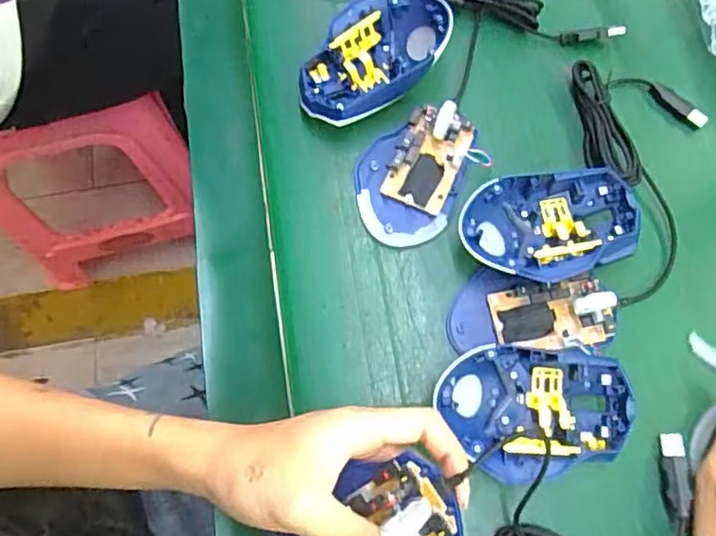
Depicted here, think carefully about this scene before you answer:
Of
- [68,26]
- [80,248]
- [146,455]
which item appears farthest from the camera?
[80,248]

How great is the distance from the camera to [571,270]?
14.68 inches

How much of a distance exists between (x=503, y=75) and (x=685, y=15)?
0.516ft

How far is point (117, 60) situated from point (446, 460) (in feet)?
1.87

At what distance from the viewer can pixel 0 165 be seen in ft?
2.70

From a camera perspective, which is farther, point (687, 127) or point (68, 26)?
point (68, 26)

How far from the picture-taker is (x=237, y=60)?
1.549ft

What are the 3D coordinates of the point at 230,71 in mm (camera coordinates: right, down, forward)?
(-99, -153, 470)

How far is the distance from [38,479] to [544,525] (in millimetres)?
291

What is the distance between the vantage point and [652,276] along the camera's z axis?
0.41m

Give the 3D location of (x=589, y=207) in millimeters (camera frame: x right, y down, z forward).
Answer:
(160, -42, 409)

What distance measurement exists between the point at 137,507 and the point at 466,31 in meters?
0.42

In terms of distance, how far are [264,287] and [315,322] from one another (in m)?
0.04

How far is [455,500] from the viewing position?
31.5 cm

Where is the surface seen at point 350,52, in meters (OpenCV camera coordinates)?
(-0.005, -0.160, 0.442)

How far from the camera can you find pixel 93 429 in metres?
0.34

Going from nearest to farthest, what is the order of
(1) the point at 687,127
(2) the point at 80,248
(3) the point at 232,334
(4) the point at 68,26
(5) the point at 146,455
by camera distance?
(5) the point at 146,455
(3) the point at 232,334
(1) the point at 687,127
(4) the point at 68,26
(2) the point at 80,248

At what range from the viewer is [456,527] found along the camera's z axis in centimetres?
31.4

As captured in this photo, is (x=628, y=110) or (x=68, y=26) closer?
(x=628, y=110)

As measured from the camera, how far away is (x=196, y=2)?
479mm

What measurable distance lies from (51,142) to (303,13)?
1.586ft

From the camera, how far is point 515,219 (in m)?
0.41

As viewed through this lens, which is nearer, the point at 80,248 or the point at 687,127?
the point at 687,127
